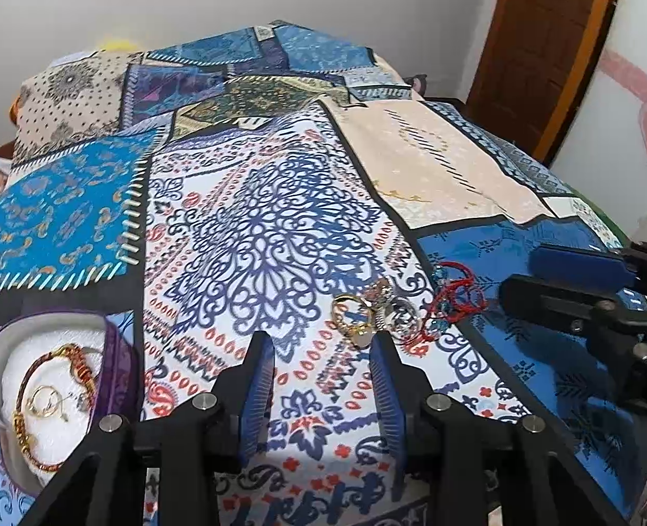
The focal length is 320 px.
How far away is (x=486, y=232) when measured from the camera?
18.1cm

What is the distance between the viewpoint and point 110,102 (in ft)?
1.344

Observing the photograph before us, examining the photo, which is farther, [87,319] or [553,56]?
[553,56]

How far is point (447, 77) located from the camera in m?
1.819

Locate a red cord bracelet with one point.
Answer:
(456, 297)

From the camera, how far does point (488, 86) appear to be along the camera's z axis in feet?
5.540

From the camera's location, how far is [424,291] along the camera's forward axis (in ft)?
0.492

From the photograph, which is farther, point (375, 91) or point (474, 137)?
point (375, 91)

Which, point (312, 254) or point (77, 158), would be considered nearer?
point (312, 254)

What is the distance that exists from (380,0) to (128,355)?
71.56 inches

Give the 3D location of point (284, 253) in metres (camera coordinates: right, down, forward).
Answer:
(-0.019, -0.005, 0.155)

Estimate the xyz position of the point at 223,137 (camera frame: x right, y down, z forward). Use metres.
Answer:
(-0.093, -0.117, 0.274)

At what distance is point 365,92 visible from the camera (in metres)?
0.519

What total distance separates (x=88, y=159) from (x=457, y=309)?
14.67 inches

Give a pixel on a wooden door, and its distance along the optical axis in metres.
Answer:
(548, 27), 1.081 metres

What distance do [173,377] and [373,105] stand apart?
0.358 metres

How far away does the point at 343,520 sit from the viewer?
0.073 metres

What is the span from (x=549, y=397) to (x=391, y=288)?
0.287 feet

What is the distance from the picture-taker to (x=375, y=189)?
206 millimetres
